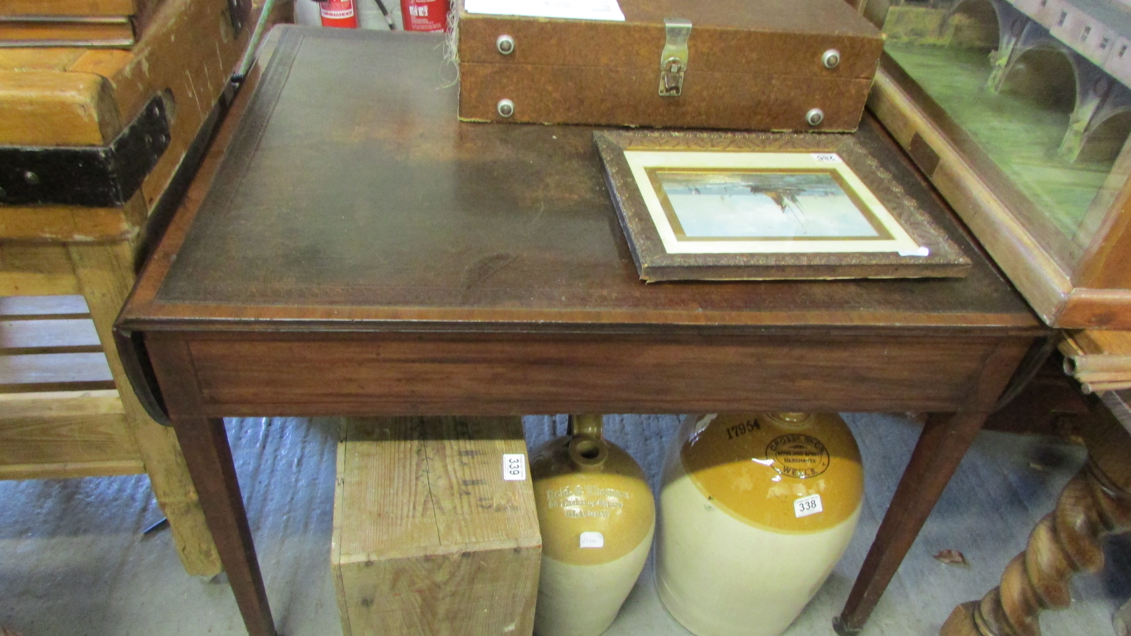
<question>If you measured the metal latch on case at (x=674, y=57) with a tape, what would you get along its longest side?
[a] 17 centimetres [b] 8 centimetres [c] 4 centimetres [d] 35 centimetres</question>
<answer>[b] 8 centimetres</answer>
<question>If you measured the framed painting at (x=767, y=209) with a tape, what would you get along its longest side?
[a] 33 centimetres [b] 68 centimetres</question>
<answer>[a] 33 centimetres</answer>
<question>How wide must the gripper open to fit around the tapering table leg at (x=909, y=509)?
[a] 7 centimetres [b] 13 centimetres [c] 22 centimetres [d] 4 centimetres</question>
<answer>[d] 4 centimetres</answer>
<question>Estimate the metal latch on case at (x=674, y=57)'s real width, not how big it looks in the image.
[a] 8 centimetres [b] 3 centimetres [c] 5 centimetres</question>
<answer>[b] 3 centimetres</answer>
<question>How much distance lies between the framed painting at (x=767, y=209) and the metal latch on case at (x=674, y=57), point to point?
[a] 21 centimetres [b] 33 centimetres [c] 53 centimetres [d] 13 centimetres</question>
<answer>[a] 21 centimetres</answer>
<question>Depth to the framed painting at (x=767, y=209), please.
[a] 51 centimetres [b] 27 centimetres [c] 94 centimetres</question>
<answer>[c] 94 centimetres</answer>
<question>Where along the depth axis is the metal latch on case at (x=674, y=57), counting from the camera?
[a] 222 centimetres [b] 104 centimetres [c] 477 centimetres</question>
<answer>[b] 104 centimetres</answer>
